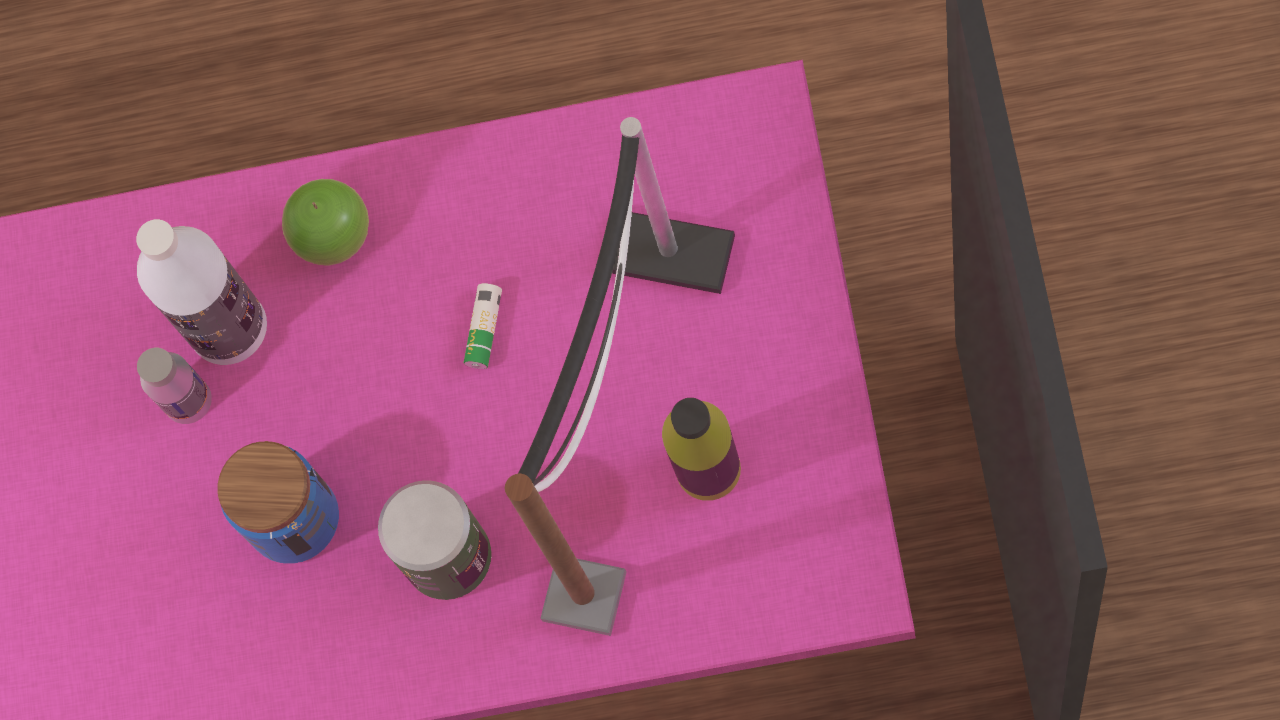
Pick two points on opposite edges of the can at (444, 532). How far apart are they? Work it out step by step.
Real size ≈ 7.1 cm
Endpoints: (399, 567), (471, 513)
Size in pixels = √((471 − 399)² + (567 − 513)²) = 90 px
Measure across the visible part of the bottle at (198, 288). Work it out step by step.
Real size ≈ 6.7 cm
Endpoints: (165, 316), (229, 263)
Size in pixels = √((229 − 165)² + (316 − 263)²) = 83 px
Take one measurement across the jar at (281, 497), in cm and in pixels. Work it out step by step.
Real size ≈ 7.8 cm
Endpoints: (243, 536), (312, 467)
Size in pixels = √((312 − 243)² + (536 − 467)²) = 98 px
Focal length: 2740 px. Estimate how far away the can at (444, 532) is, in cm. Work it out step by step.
Depth = focal length × real size ÷ size in pixels = 2740 × 7.1 ÷ 90 = 216.2 cm
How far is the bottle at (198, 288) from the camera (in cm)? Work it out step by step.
Depth = focal length × real size ÷ size in pixels = 2740 × 6.7 ÷ 83 = 221.2 cm
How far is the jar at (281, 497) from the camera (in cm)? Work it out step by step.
Depth = focal length × real size ÷ size in pixels = 2740 × 7.8 ÷ 98 = 218.1 cm
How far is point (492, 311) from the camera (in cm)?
231.9
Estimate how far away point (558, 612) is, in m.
2.234
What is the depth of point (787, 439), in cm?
227.2
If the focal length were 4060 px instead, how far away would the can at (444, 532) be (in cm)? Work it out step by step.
Depth = focal length × real size ÷ size in pixels = 4060 × 7.1 ÷ 90 = 320.3 cm
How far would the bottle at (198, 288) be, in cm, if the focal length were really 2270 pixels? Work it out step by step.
Depth = focal length × real size ÷ size in pixels = 2270 × 6.7 ÷ 83 = 183.2 cm
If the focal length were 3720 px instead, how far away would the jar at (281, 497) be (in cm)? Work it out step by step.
Depth = focal length × real size ÷ size in pixels = 3720 × 7.8 ÷ 98 = 296.1 cm
